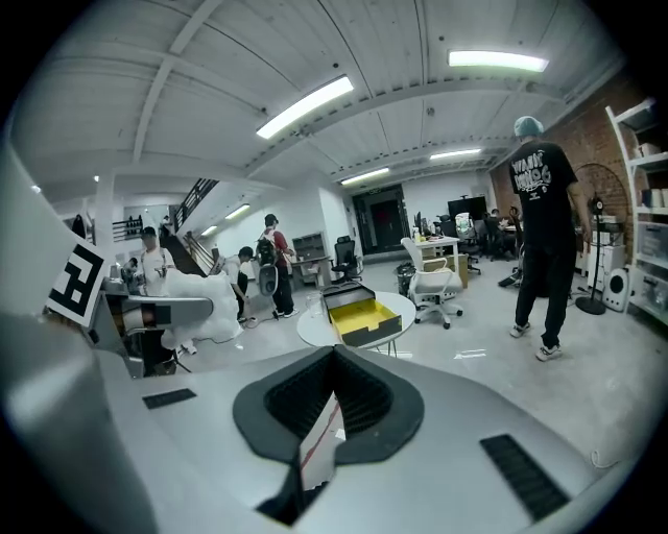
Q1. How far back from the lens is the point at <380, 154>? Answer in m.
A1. about 3.179 metres

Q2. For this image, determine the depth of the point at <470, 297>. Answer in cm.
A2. about 165.8 centimetres

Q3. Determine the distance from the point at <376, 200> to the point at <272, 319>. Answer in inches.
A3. about 176.5 inches

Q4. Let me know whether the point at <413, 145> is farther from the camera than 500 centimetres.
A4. nope

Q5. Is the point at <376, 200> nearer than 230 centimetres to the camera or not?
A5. nope

